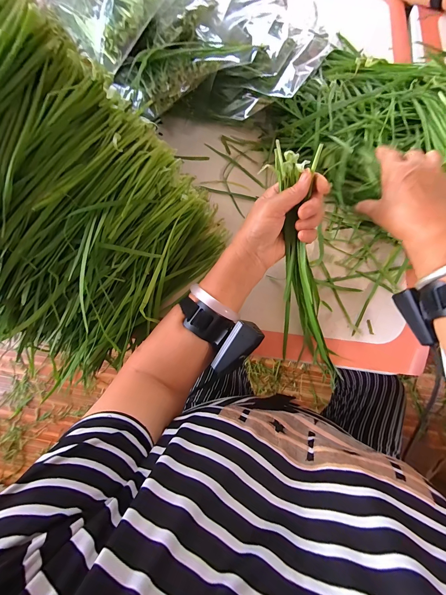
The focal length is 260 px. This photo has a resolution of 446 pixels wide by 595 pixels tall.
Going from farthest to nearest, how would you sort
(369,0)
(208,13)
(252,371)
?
(252,371), (369,0), (208,13)

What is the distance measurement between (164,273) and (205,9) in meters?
0.39

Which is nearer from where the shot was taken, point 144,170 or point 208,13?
point 144,170

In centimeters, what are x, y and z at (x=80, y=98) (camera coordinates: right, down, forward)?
(-14.0, -19.5, 25.2)

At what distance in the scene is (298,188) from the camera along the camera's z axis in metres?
0.29

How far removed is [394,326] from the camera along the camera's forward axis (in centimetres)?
35.3

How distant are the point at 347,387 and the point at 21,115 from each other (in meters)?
0.74

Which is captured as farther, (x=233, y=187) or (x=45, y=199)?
(x=233, y=187)

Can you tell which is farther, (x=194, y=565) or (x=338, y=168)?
(x=338, y=168)

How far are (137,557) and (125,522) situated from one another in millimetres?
18

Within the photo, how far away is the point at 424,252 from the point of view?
0.27 metres

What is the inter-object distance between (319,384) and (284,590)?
0.93 m

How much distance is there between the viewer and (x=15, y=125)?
9.72 inches

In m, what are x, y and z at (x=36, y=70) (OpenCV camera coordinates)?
(-0.176, -0.213, 0.242)

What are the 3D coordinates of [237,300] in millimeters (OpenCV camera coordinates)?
(18, 4, 325)

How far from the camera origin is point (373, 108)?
0.39m

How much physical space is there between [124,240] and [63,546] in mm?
276

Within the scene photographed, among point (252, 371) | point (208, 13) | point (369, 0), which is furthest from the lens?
point (252, 371)

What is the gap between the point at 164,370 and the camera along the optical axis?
295 millimetres

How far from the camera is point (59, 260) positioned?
0.971 feet

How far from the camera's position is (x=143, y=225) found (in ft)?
1.07

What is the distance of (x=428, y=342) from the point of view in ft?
0.99

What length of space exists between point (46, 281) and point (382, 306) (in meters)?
0.44
